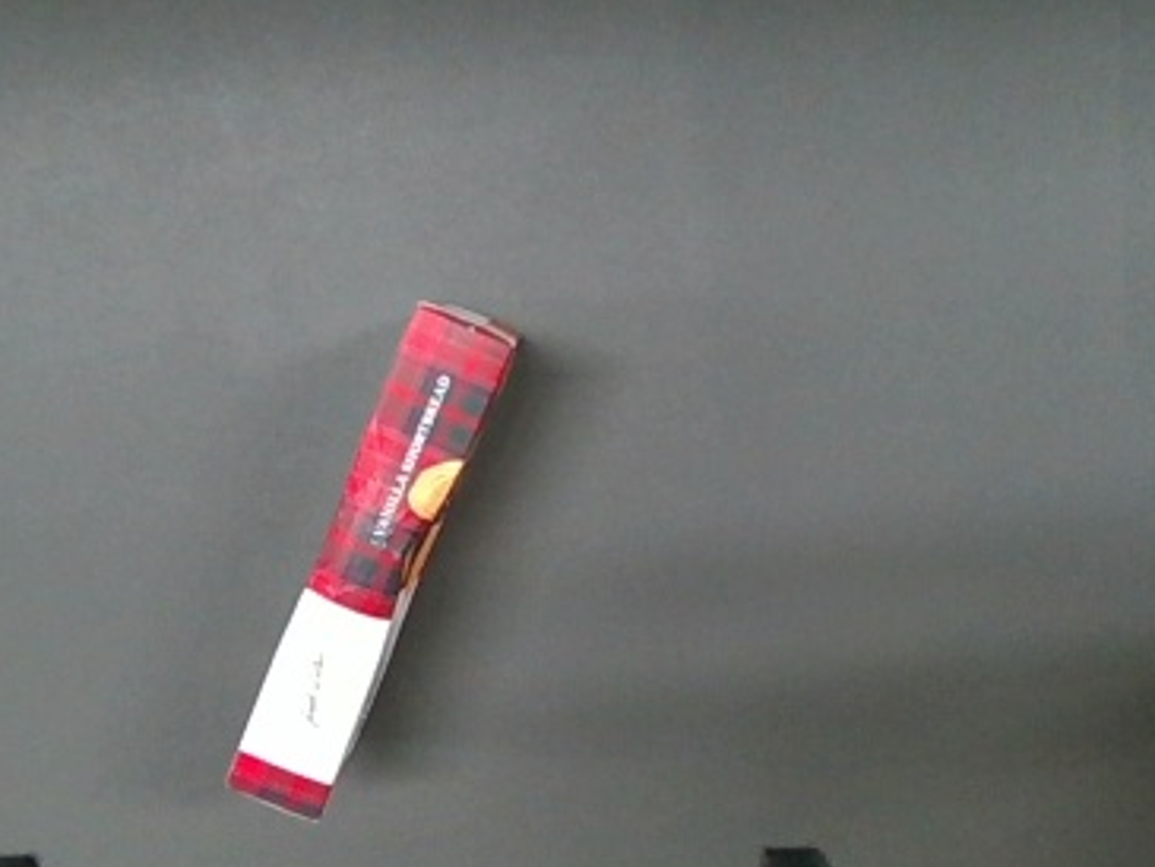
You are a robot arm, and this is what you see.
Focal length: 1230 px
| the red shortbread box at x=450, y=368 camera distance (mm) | 470 |
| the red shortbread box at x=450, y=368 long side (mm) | 218 |
